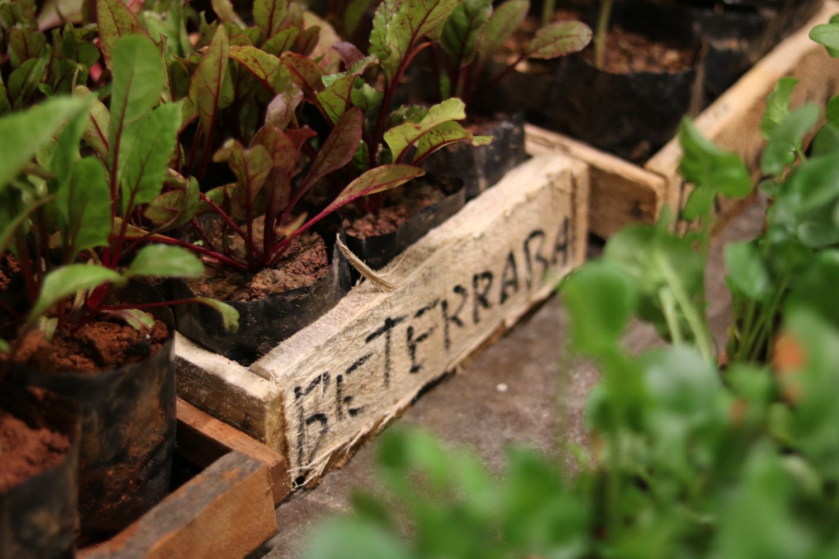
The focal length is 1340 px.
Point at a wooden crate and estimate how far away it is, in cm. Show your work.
Position in the image: (404, 322)
Edge pixels: (243, 430), (585, 199)
Apparent span = √((585 − 243)² + (430 − 199)²) = 413 px
Real span ≈ 36.1 cm
Distance from the camera = focal length × real span ÷ apparent span = 1340 × 36.1 ÷ 413 = 117.1 cm
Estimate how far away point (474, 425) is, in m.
1.202
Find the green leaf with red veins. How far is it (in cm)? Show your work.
Position in the image: (133, 87)
Edge pixels: (112, 159), (144, 37)
Apparent span = √((144 − 112)² + (159 − 37)²) = 126 px
Real span ≈ 8.7 cm
Distance from the camera = focal length × real span ÷ apparent span = 1340 × 8.7 ÷ 126 = 92.5 cm
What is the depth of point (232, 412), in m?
1.059
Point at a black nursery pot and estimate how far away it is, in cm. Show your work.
Position in the image: (121, 428)
Edge pixels: (113, 531), (133, 282)
Apparent span = √((133 − 113)² + (531 − 282)²) = 250 px
Real span ≈ 18.1 cm
Distance from the camera = focal length × real span ÷ apparent span = 1340 × 18.1 ÷ 250 = 97.0 cm
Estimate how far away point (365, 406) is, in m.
1.152
